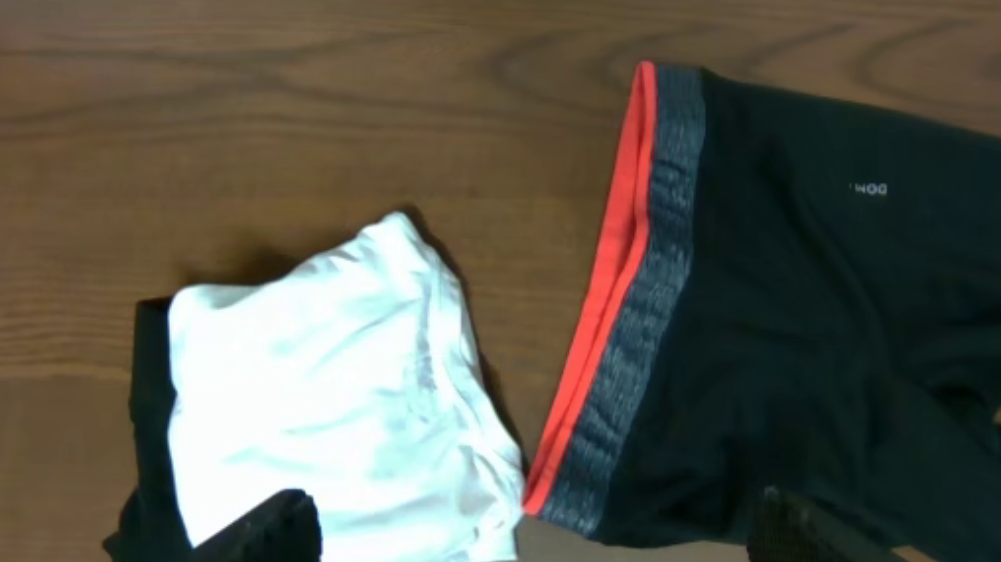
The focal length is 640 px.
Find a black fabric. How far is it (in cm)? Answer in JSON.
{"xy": [923, 284], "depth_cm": 45.4}
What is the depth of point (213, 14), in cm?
54.7
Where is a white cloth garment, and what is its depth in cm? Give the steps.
Pixel: (332, 405)
Edge pixels: (176, 484), (479, 377)
Span in pixels = √((479 − 176)² + (484 − 377)²) = 321 px
True span ≈ 18.9 cm
Distance = focal length × true span / span in pixels = 640 × 18.9 / 321 = 37.7 cm
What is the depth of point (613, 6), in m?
0.52
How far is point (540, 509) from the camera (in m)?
0.42
